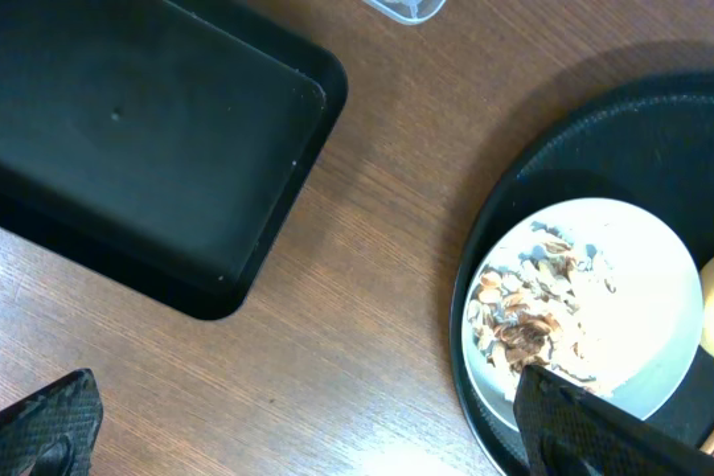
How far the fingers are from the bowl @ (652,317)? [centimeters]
That's about 36.2 centimetres.
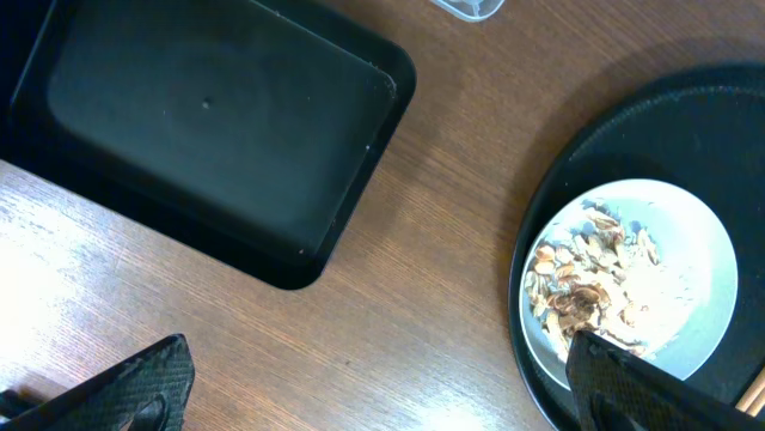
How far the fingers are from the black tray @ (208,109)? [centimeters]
That's about 26.3 centimetres.
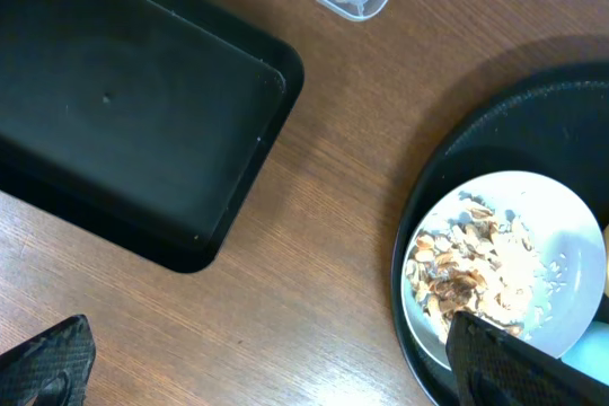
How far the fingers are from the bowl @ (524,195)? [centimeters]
That's about 32.3 centimetres.
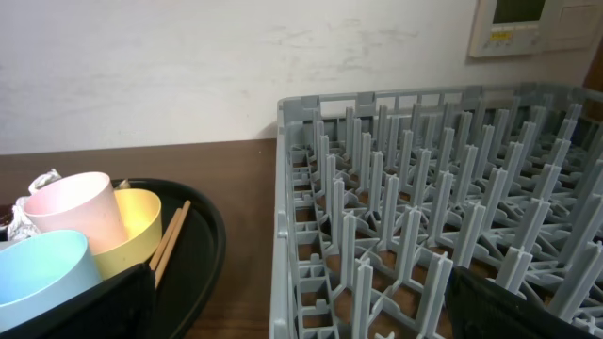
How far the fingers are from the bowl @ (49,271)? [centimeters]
That's about 27.2 centimetres.
